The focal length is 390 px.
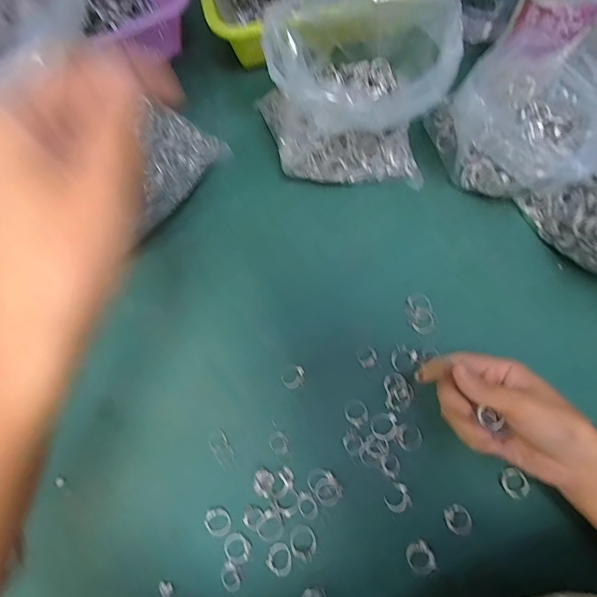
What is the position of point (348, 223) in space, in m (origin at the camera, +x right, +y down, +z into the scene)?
(0.054, -0.081, 0.436)

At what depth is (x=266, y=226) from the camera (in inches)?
16.99

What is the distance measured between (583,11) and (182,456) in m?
0.529

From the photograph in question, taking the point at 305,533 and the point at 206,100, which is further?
the point at 206,100

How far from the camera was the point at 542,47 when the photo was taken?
14.92 inches

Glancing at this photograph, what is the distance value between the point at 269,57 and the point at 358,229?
0.185 metres

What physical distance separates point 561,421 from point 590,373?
0.484ft

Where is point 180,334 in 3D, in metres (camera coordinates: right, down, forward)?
(-0.122, 0.038, 0.396)

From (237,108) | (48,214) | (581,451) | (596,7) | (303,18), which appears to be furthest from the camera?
(237,108)

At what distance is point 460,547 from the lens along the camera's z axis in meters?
0.341

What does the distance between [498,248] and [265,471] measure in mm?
326

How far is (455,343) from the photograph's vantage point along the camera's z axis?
0.415m

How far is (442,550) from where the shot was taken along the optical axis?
0.338 metres

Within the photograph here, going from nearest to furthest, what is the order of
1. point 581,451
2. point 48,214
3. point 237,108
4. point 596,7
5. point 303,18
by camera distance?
1. point 48,214
2. point 581,451
3. point 303,18
4. point 596,7
5. point 237,108

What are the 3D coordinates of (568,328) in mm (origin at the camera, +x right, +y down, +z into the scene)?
(264, 30, 398)

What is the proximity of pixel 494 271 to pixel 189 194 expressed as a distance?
1.081 ft

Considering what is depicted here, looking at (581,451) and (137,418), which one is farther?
(137,418)

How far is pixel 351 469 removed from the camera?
0.353m

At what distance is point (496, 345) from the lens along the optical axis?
1.345 ft

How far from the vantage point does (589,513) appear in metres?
0.291

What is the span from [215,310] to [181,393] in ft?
0.299

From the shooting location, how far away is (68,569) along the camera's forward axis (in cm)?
33.2
